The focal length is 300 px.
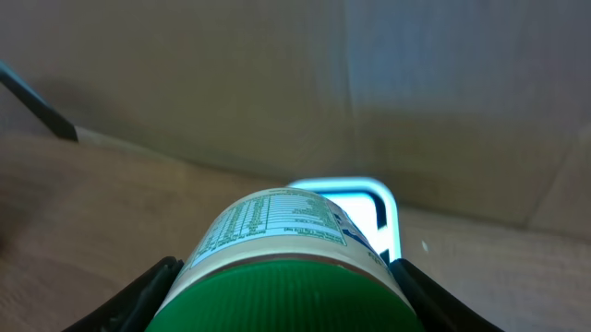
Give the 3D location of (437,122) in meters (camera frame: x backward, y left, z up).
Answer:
(-0.216, -0.104, 0.031)

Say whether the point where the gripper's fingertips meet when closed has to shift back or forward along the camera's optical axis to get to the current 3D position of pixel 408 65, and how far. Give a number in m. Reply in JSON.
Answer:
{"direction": "forward", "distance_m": 0.098}

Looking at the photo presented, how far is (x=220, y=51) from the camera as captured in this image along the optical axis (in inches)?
9.93

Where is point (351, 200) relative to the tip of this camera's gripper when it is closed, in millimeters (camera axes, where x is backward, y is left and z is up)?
(-119, -42, 9)

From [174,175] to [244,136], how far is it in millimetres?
148

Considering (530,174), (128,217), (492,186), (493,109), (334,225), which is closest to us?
(334,225)

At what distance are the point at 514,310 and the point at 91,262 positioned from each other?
418mm

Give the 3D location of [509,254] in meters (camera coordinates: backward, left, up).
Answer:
(-0.246, -0.180, -0.075)

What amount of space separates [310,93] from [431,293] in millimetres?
198

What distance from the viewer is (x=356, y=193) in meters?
0.216

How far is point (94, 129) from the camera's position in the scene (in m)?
0.491

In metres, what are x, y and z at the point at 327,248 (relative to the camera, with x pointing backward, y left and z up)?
(-0.072, -0.008, -0.020)

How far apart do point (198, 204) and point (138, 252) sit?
0.084 meters

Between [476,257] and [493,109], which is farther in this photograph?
[476,257]

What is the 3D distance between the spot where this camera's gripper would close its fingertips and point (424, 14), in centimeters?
15.8

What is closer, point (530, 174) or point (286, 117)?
point (530, 174)

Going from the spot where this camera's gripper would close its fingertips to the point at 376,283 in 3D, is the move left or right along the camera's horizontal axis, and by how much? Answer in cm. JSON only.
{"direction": "right", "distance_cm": 1.9}

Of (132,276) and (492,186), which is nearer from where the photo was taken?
(492,186)

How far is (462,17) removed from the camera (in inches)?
6.30

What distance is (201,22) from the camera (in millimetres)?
237

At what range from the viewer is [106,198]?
0.416 meters

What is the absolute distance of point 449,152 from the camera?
0.758 ft

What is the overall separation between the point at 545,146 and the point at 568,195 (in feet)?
0.173

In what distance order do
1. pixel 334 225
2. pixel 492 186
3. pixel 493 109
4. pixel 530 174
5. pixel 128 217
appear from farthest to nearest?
pixel 128 217 > pixel 492 186 > pixel 530 174 > pixel 493 109 > pixel 334 225

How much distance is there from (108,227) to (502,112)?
428 millimetres

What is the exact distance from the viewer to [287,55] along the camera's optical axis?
228 mm

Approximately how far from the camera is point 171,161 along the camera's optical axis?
43.9 cm
